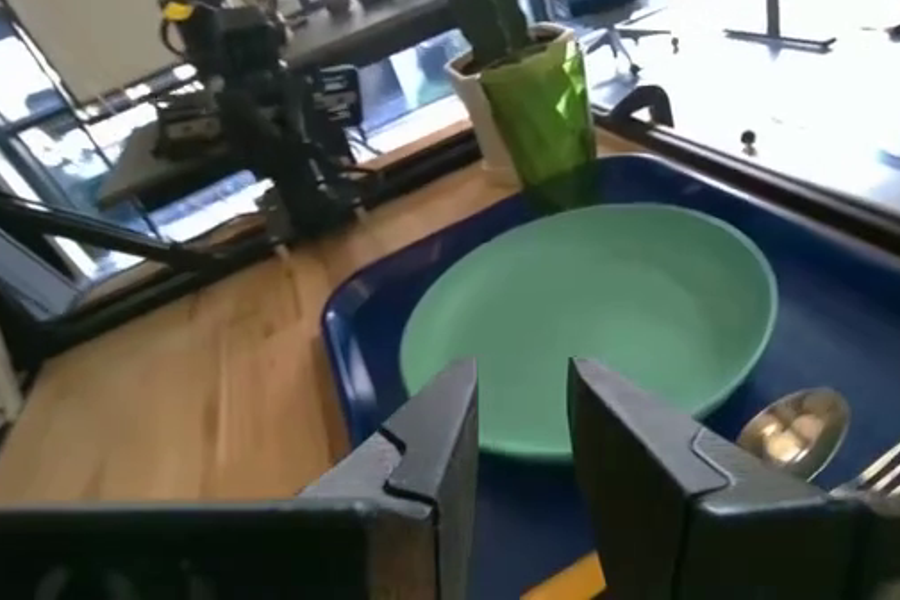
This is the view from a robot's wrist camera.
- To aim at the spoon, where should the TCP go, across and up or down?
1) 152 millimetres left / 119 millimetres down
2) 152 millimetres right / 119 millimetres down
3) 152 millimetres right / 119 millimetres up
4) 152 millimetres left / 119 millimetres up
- 2
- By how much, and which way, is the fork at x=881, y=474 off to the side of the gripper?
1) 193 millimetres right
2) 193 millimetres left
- 1
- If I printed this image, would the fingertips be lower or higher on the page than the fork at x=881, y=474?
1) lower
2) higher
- 2
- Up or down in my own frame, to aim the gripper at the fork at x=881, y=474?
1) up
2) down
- 2
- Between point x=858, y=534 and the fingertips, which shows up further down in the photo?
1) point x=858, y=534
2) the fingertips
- 1
